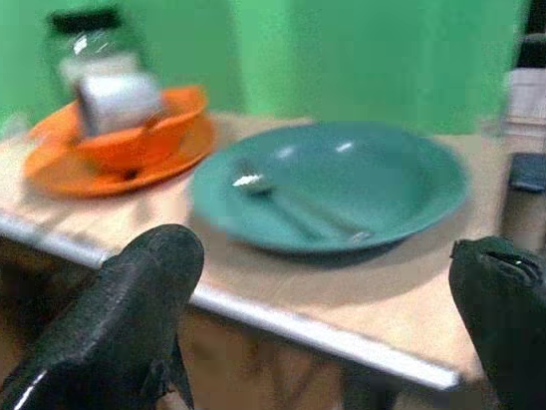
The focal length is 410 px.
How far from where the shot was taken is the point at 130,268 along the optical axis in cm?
7.4

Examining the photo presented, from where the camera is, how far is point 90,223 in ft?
1.240

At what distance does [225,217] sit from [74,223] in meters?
0.157

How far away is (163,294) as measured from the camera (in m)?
0.079

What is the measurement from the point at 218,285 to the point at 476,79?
340 mm

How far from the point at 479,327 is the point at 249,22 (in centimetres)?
51.2

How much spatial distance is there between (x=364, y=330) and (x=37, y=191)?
38.2 centimetres

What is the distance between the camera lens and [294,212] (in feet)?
1.103

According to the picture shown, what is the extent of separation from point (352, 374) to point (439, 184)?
18.3cm

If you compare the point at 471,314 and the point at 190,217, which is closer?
the point at 471,314

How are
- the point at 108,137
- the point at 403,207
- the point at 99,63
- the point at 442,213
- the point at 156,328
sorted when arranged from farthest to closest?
the point at 99,63 → the point at 108,137 → the point at 403,207 → the point at 442,213 → the point at 156,328

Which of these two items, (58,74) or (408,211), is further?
(58,74)

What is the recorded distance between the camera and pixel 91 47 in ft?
1.889

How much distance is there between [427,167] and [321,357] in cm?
21.2

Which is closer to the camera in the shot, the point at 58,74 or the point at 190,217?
the point at 190,217

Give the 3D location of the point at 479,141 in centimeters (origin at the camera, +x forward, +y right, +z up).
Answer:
(42.5, 22.1, 6.8)

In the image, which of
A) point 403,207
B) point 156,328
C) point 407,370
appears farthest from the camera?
point 403,207

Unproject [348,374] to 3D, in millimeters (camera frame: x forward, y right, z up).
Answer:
(230, 43, -98)

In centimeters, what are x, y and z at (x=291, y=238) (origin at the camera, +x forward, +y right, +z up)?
(30.5, 1.4, -2.6)

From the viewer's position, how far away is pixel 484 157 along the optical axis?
393 millimetres

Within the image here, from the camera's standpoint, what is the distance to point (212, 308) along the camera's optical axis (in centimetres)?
27.4

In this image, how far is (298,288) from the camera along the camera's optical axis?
0.898 feet

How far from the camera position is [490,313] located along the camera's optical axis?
79 millimetres
